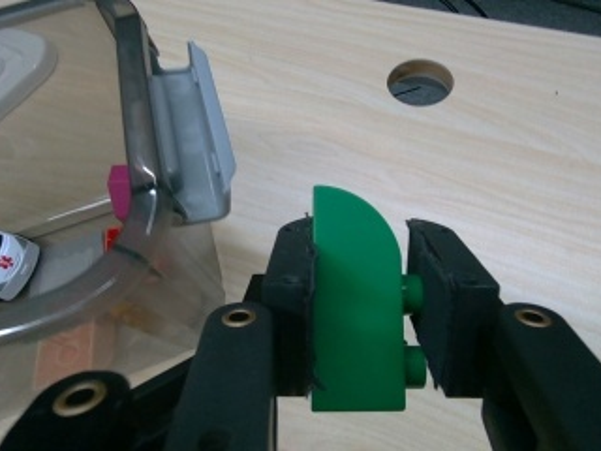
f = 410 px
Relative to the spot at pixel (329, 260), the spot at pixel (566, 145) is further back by 0.171 m.
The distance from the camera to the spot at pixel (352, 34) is 0.342 m.
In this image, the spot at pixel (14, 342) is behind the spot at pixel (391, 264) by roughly 0.031 m.
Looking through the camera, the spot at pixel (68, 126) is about 0.254 m away.
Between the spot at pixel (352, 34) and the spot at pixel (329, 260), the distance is 0.307 m.
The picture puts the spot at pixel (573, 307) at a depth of 0.214 m.
